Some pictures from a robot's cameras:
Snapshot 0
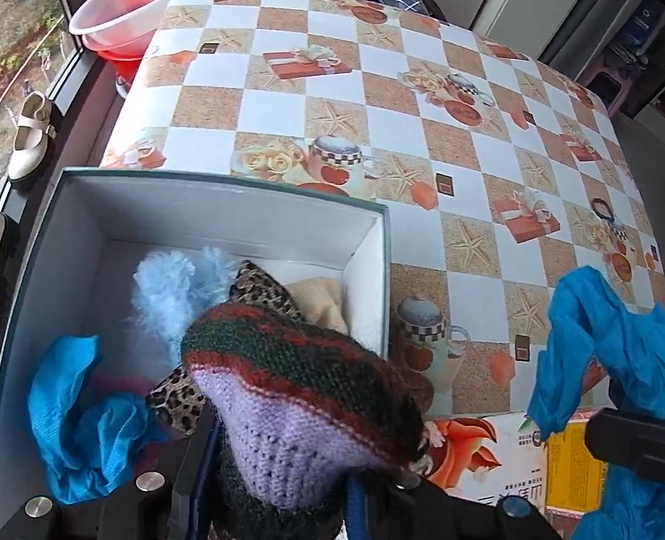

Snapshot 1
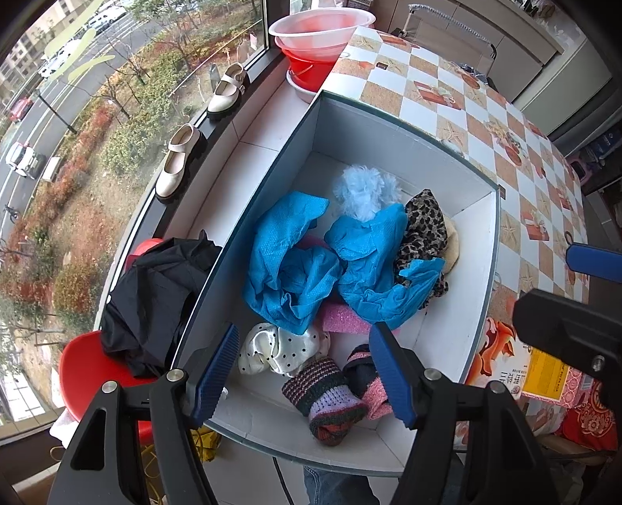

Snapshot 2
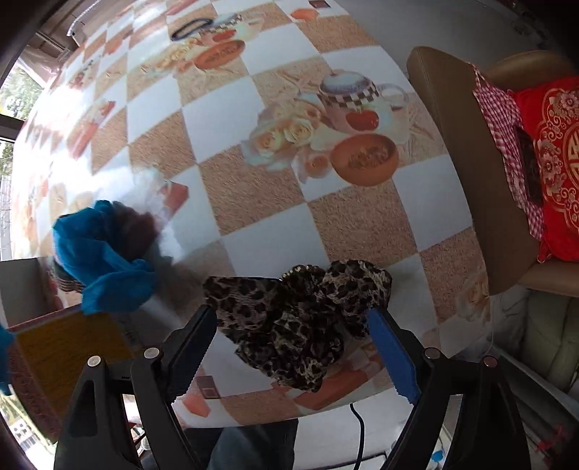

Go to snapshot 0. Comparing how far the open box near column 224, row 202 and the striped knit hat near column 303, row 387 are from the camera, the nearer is the striped knit hat.
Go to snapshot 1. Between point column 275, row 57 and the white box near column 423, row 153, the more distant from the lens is point column 275, row 57.
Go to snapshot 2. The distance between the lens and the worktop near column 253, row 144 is 0.151 m.
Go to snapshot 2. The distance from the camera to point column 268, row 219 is 0.154 m.
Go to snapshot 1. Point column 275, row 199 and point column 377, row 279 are 0.112 m apart.
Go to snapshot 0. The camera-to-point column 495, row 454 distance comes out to 0.213 m.
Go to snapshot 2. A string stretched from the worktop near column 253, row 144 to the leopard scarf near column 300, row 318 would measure 0.124 m.
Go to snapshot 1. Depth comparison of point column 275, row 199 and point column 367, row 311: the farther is point column 275, row 199.
